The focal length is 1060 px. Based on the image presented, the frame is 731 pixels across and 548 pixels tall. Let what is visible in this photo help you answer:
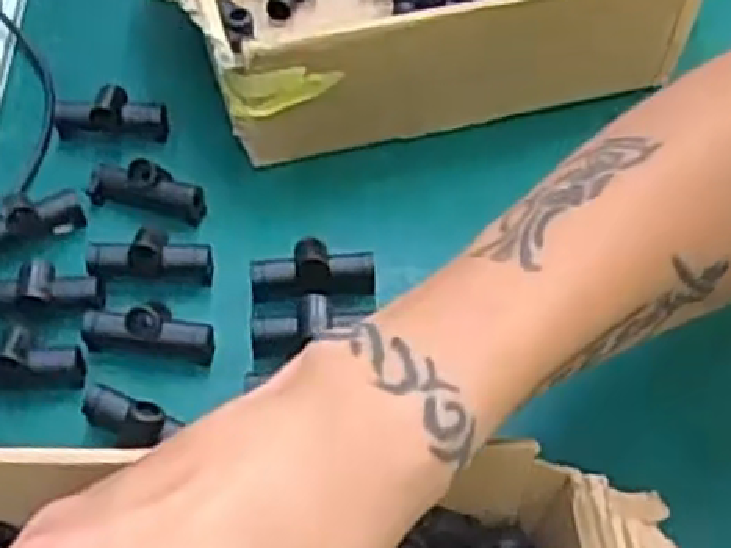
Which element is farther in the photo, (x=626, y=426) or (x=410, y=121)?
(x=410, y=121)

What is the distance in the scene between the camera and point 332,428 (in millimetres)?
249

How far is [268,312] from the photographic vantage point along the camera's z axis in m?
0.42

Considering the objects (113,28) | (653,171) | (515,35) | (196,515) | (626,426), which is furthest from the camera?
(113,28)

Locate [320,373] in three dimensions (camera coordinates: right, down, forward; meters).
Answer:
(-0.011, 0.025, 0.261)

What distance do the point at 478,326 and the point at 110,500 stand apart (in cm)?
10.0

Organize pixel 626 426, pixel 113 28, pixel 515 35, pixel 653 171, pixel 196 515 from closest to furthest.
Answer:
pixel 196 515 → pixel 653 171 → pixel 626 426 → pixel 515 35 → pixel 113 28

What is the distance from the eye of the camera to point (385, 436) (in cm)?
24.8

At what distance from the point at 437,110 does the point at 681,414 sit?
6.64 inches

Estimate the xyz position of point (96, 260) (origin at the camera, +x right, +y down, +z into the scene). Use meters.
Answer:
(-0.109, -0.005, 0.426)

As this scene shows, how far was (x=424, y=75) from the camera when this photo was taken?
17.73 inches

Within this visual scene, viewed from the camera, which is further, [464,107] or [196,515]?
[464,107]

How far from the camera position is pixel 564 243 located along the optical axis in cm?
29.1

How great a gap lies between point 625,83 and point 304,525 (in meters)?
0.32

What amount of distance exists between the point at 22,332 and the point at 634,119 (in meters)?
0.23

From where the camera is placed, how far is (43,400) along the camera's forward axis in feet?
1.32

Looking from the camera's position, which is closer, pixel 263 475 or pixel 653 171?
pixel 263 475

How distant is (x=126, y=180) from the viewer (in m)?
0.45

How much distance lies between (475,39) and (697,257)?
16.6 cm

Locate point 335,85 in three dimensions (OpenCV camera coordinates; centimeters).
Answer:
(-1.2, -7.8, 43.8)

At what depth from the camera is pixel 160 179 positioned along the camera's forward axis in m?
0.45

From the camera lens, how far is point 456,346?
26.4cm

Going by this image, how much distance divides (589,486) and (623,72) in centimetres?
23.3
